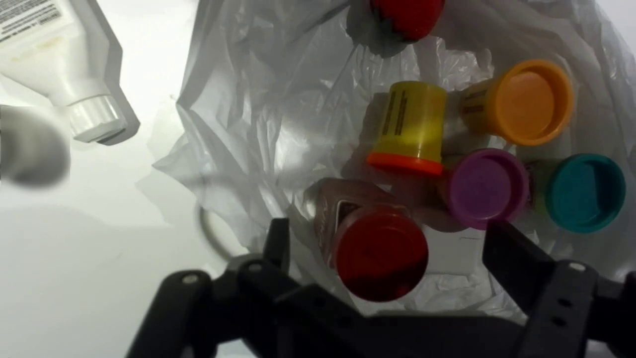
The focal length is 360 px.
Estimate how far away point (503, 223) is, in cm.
14.9
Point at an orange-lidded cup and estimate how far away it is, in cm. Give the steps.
Location: (517, 106)
Opposite edges: (504, 74), (537, 145)
Size in pixels = √((537 − 504)² + (145 − 74)²) = 78 px
Real size ≈ 4.8 cm
Depth = focal length × real size / size in pixels = 360 × 4.8 / 78 = 22.2 cm
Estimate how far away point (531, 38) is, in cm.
24.4
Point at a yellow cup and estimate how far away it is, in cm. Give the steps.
Location: (407, 150)
Opposite edges: (404, 172), (409, 81)
Size in pixels = √((409 − 404)² + (172 − 81)²) = 91 px
Real size ≈ 5.9 cm
Depth = focal length × real size / size in pixels = 360 × 5.9 / 91 = 23.3 cm
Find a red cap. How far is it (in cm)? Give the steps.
Location: (380, 254)
Opposite edges: (380, 206), (380, 301)
Size in pixels = 301 − 206 = 95 px
Real size ≈ 4.5 cm
Depth = focal length × real size / size in pixels = 360 × 4.5 / 95 = 17.1 cm
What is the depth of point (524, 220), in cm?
28.3
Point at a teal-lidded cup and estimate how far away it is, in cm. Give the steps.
Location: (577, 184)
Opposite edges: (572, 156), (583, 233)
Size in pixels = √((583 − 572)² + (233 − 156)²) = 78 px
Real size ≈ 5.1 cm
Depth = focal length × real size / size in pixels = 360 × 5.1 / 78 = 23.5 cm
